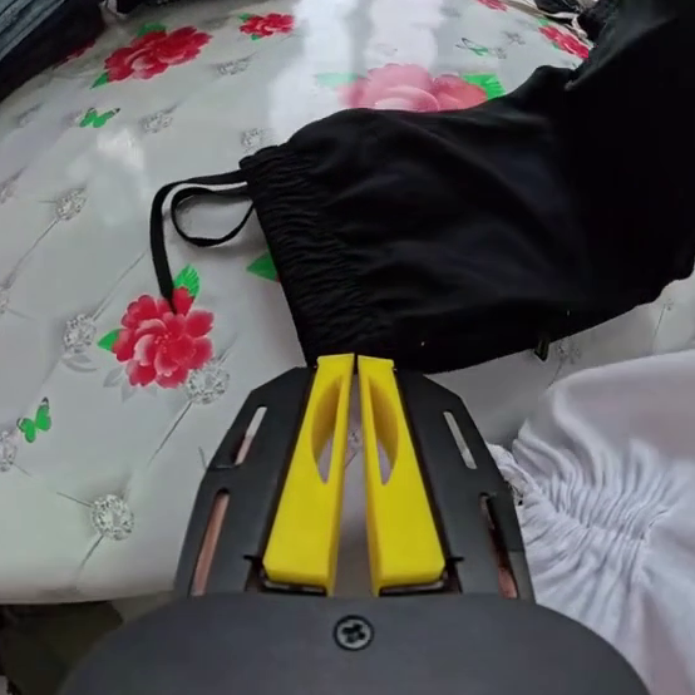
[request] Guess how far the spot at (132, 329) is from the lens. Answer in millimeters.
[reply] Depth: 371 mm.
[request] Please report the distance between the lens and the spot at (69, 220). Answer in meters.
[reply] Roughly 0.395 m from the viewpoint.
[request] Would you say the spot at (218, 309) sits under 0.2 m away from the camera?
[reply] no
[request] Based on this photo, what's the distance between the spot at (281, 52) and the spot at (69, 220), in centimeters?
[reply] My estimate is 47.2 cm.
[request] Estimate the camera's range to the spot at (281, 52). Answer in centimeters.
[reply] 51.9 cm or so.
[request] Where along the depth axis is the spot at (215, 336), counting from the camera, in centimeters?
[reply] About 37.8 cm from the camera.
